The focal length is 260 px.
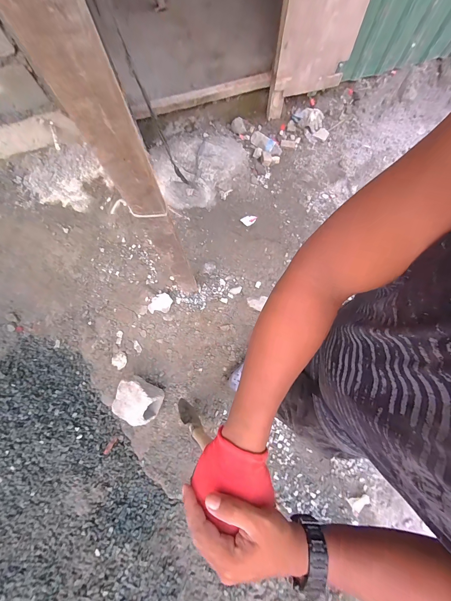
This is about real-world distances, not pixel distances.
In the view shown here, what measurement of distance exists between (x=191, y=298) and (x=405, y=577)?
1.153m

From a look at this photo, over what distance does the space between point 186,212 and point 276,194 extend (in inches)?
21.73

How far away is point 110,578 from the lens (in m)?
1.119

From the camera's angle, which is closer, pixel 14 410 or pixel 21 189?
pixel 14 410

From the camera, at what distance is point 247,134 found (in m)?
1.626

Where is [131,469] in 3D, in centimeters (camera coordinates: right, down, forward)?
(-46.0, 83.2, 127.9)

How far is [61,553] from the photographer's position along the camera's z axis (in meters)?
1.158

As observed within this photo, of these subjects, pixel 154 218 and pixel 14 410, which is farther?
pixel 14 410

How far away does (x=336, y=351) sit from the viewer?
0.400 metres

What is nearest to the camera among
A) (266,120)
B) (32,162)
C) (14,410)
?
(14,410)

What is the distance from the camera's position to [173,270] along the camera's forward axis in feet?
3.244

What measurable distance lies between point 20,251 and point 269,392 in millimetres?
1740

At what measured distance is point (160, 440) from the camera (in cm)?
128.2

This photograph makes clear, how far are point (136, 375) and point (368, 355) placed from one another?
119.1 centimetres

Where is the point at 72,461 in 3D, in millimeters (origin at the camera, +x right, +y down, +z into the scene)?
(-741, 775, 1257)

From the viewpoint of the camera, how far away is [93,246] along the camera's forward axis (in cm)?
149.9

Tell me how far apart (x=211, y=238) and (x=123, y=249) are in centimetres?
50.4

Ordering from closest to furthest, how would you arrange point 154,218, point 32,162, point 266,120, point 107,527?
point 154,218, point 107,527, point 32,162, point 266,120

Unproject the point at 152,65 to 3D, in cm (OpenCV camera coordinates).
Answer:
(-36.9, -119.4, 132.1)

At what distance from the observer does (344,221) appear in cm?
28.8

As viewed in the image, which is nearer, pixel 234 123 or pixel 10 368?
pixel 10 368

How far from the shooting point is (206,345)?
1340 millimetres

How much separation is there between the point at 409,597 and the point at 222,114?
1.964m
